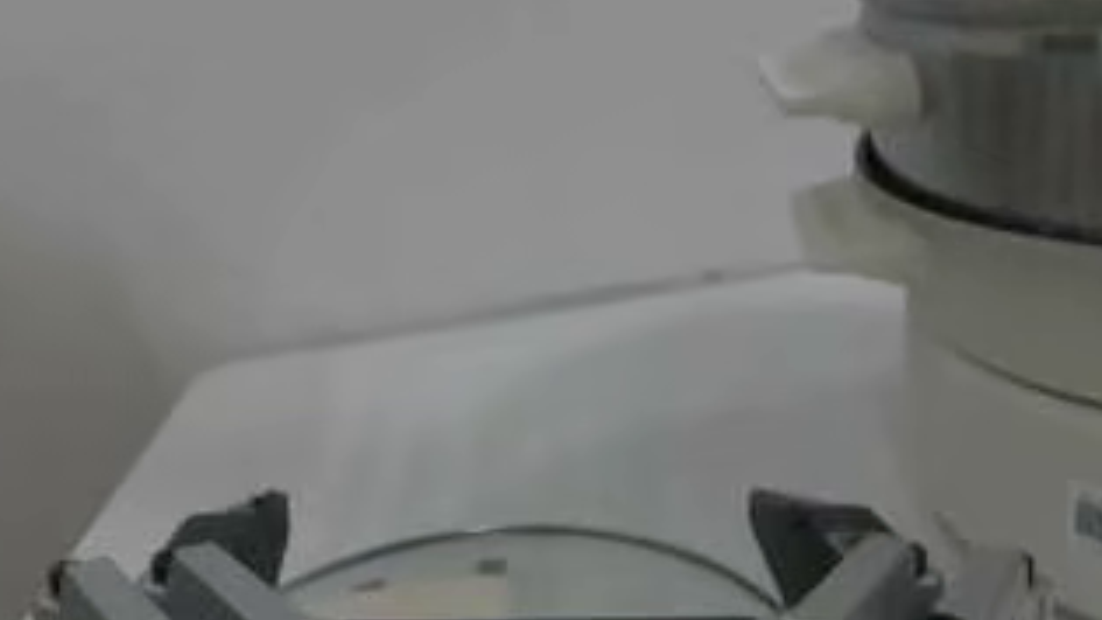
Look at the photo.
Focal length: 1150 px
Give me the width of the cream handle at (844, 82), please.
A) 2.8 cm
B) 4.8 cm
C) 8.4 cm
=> B
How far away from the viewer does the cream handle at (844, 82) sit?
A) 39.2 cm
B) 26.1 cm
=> A
